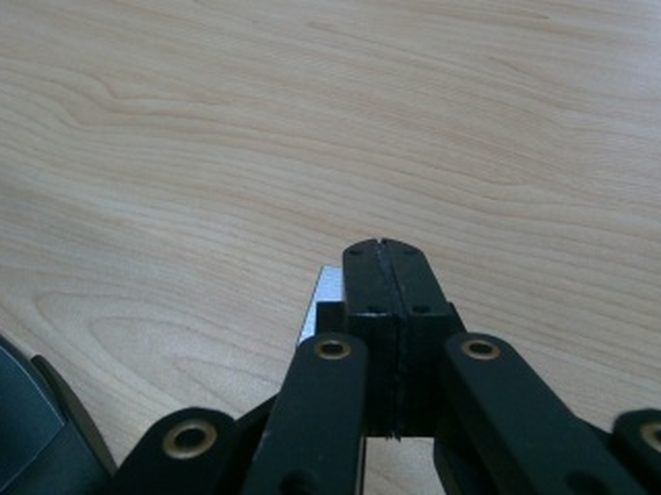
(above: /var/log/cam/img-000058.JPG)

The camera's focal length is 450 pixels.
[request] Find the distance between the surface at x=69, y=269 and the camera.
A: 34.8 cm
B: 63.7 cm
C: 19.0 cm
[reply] C
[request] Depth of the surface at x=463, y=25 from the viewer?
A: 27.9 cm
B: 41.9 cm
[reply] A
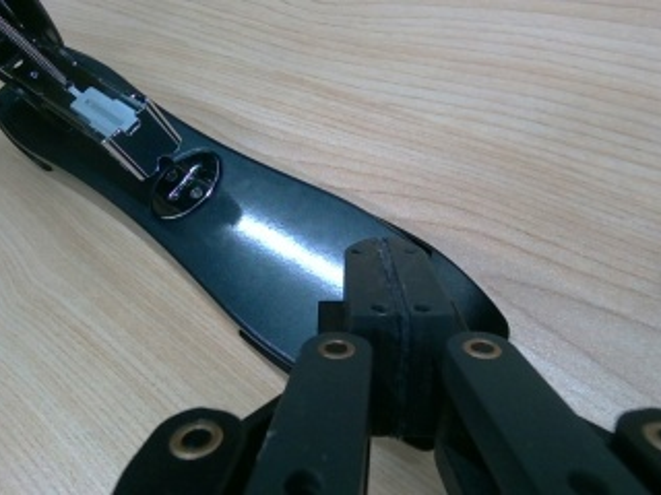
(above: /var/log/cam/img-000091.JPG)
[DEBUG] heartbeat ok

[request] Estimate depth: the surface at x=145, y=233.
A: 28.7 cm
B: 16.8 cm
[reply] B
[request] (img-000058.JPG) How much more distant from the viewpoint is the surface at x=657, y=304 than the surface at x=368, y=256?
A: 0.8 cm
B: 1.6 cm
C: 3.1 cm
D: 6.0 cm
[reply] D
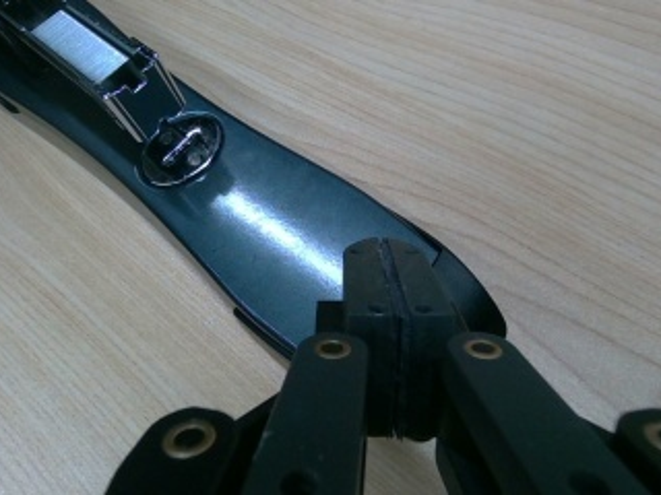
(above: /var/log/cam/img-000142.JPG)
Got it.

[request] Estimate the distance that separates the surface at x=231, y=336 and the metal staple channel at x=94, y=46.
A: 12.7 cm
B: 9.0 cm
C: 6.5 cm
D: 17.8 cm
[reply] B
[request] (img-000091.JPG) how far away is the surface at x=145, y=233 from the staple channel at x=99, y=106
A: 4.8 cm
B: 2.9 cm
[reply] A
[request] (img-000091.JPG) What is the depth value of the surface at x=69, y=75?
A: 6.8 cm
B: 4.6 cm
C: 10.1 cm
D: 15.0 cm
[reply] D
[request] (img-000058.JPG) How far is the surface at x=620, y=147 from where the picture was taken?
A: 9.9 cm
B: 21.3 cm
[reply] B
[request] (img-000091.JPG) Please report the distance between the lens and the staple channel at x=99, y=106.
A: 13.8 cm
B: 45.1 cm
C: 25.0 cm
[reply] A
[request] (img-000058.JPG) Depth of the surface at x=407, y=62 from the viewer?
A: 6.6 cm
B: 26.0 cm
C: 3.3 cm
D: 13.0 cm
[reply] B
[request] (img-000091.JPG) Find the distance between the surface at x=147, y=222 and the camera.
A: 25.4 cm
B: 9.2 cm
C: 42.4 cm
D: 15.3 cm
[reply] D
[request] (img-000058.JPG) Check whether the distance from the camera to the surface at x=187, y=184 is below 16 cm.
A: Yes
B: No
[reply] B
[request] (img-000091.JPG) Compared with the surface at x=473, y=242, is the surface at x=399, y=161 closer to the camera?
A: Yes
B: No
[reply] B
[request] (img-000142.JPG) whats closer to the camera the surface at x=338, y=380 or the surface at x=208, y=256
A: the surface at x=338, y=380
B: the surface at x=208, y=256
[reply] A
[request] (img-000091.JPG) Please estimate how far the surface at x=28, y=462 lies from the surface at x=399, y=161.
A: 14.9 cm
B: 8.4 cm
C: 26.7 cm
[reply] A
